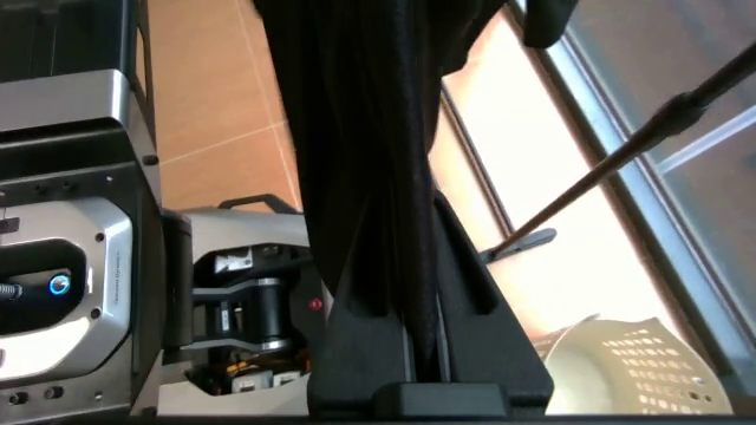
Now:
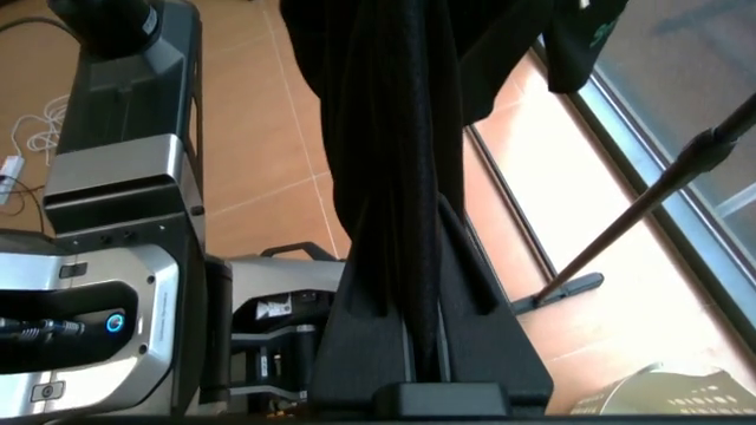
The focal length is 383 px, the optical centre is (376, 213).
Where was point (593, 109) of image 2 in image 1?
[559, 66]
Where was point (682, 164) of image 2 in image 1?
[652, 127]
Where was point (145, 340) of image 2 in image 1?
[98, 304]
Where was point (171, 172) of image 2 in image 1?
[117, 116]
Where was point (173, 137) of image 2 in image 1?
[116, 74]
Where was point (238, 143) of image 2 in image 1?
[188, 85]
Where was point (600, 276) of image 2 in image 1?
[553, 231]
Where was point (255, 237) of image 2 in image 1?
[211, 188]
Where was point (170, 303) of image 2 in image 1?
[124, 264]
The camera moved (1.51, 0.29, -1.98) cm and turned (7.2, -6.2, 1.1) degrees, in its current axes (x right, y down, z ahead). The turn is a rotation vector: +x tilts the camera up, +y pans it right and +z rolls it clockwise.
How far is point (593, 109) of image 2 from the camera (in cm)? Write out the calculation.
Same point in image 1: (559, 66)
Lens distortion: small
With the camera's turn undone = (559, 66) rotated by (-7.2, 6.2, -1.1) degrees = (601, 108)
Parallax in x = 601 − 593 = 8 px, too small to triangulate
Depth by eye ≈ 125.6 cm
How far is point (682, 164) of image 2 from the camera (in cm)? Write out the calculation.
Same point in image 1: (652, 127)
Lens distortion: small
With the camera's turn undone = (652, 127) rotated by (-7.2, 6.2, -1.1) degrees = (712, 165)
Parallax in x = 712 − 682 = 30 px
Pixels from centre = 712 − 376 = 336 px
Depth = (focal length × move right − pixels from centre × move ahead) / parallax = (383 × 1.51 − 336 × (-1.98)) / 30 = (578.33 − (-665.28)) / 30 = 1243.61 / 30 = 41.5 cm
